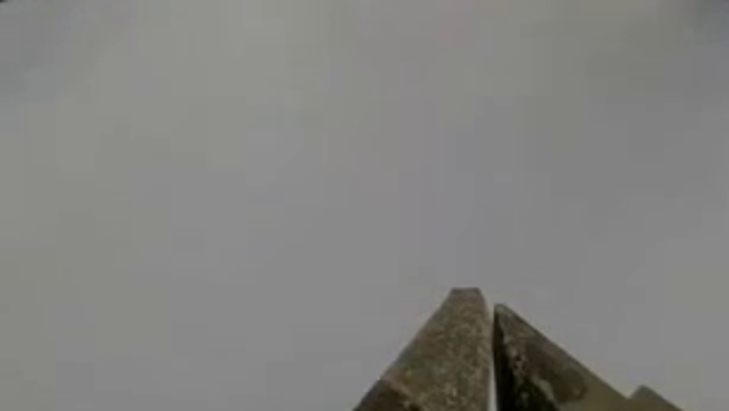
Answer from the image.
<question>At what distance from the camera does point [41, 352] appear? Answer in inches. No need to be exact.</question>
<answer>9 in</answer>
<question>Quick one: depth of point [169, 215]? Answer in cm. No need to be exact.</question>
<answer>29 cm</answer>
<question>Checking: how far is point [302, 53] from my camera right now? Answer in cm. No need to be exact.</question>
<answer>40 cm</answer>
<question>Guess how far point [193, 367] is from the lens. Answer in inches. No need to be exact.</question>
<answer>10 in</answer>
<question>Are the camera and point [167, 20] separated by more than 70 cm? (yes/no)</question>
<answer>No</answer>
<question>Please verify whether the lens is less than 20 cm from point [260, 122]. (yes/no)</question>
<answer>No</answer>
